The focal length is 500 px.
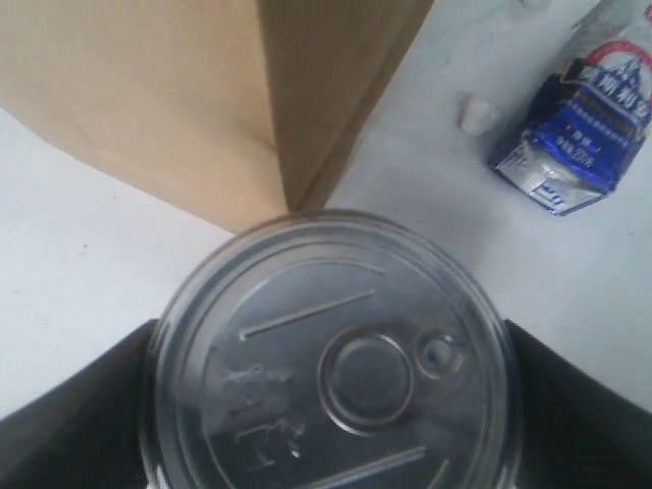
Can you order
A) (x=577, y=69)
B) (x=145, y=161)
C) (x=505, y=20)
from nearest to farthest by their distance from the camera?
(x=145, y=161)
(x=577, y=69)
(x=505, y=20)

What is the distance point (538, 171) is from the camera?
0.226 metres

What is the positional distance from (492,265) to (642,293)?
0.070 m

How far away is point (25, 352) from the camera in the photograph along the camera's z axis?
0.236 metres

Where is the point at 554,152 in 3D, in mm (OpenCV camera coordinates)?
(96, -29, 210)

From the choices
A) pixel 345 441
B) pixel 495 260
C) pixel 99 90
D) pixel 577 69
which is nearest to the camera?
pixel 345 441

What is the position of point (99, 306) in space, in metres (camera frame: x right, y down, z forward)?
(-0.107, 0.040, 0.241)

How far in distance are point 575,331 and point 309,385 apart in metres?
0.193

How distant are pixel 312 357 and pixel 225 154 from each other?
5.5cm

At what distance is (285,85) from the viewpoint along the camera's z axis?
0.085m

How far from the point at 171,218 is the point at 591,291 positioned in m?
0.206

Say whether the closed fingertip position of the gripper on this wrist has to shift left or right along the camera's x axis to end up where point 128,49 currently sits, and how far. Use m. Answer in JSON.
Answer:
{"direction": "left", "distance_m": 0.036}

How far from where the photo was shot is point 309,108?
109 millimetres

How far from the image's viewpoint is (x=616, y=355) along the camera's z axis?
0.766 ft

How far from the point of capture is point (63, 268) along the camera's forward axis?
0.245m

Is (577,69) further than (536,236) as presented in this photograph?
No

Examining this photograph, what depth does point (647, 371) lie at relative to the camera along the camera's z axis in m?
0.231

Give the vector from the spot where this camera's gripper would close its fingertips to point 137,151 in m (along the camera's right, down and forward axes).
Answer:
(-0.062, -0.054, 0.041)

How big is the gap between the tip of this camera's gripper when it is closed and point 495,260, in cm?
15.0

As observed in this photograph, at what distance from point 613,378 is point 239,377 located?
21.0cm

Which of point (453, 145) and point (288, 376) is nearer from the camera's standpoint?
point (288, 376)

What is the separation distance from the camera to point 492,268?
0.244m

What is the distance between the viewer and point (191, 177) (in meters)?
0.163

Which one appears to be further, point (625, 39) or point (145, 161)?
point (625, 39)

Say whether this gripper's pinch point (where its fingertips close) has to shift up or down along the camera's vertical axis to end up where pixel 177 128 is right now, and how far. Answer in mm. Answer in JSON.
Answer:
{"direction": "up", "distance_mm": 54}

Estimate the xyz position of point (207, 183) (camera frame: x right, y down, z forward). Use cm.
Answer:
(-3.7, -1.2, 16.0)

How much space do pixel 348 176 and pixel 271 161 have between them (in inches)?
5.78
